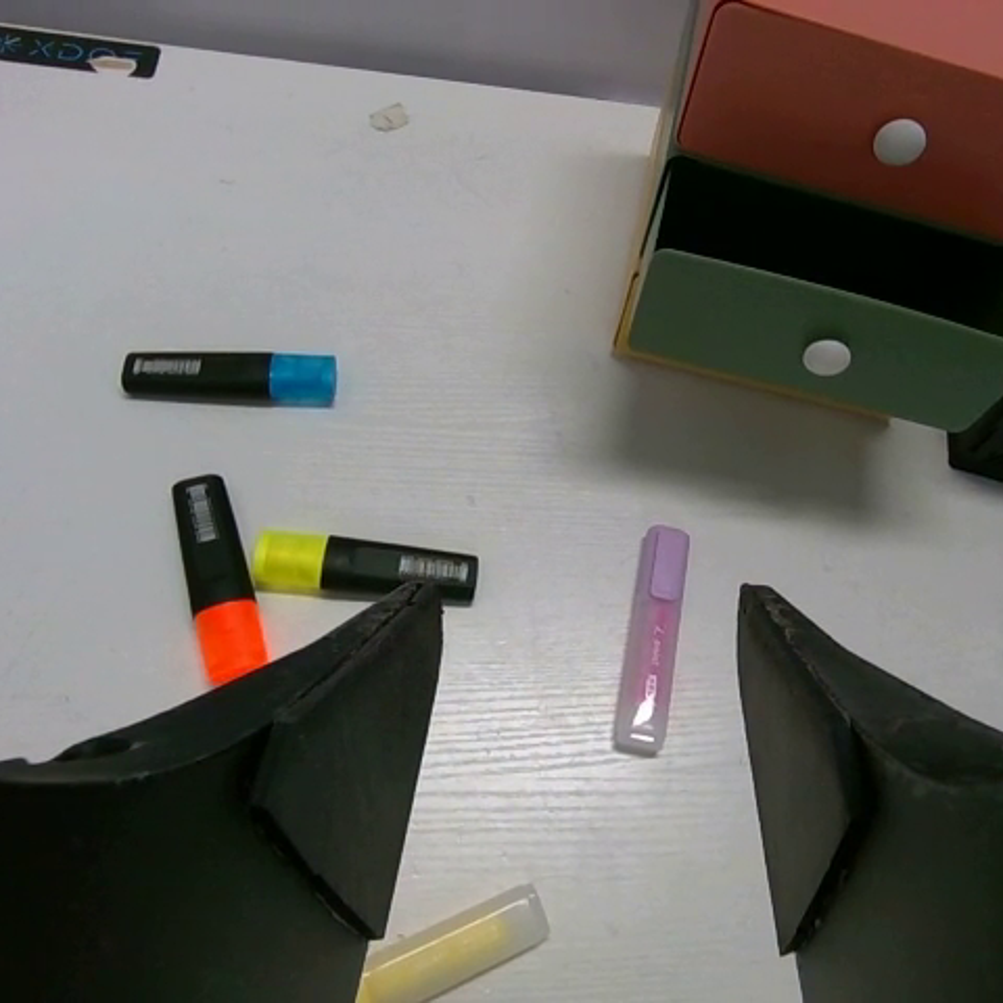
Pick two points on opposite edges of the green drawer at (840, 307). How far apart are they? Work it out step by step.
Real size ~ 9.4 cm
Opposite edges: (818, 397), (865, 209)
Size in the image = sqrt((865 - 818)**2 + (397 - 209)**2) = 194 px
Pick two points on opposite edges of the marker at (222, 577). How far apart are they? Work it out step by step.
Real size ~ 2.5 cm
Opposite edges: (190, 584), (247, 572)
Size in the image = sqrt((247 - 190)**2 + (584 - 572)**2) = 58 px
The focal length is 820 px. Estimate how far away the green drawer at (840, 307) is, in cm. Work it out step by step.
Distance = focal length * real size / size in the image = 820 * 9.4 / 194 = 39.7 cm
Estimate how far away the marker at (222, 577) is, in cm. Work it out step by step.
Distance = focal length * real size / size in the image = 820 * 2.5 / 58 = 35.3 cm
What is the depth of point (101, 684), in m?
0.356
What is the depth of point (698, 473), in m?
0.475
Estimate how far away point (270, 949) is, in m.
0.079
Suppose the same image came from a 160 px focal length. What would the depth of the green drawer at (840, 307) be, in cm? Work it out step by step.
Distance = focal length * real size / size in the image = 160 * 9.4 / 194 = 7.8 cm
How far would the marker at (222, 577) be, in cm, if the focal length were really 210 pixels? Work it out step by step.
Distance = focal length * real size / size in the image = 210 * 2.5 / 58 = 9.1 cm
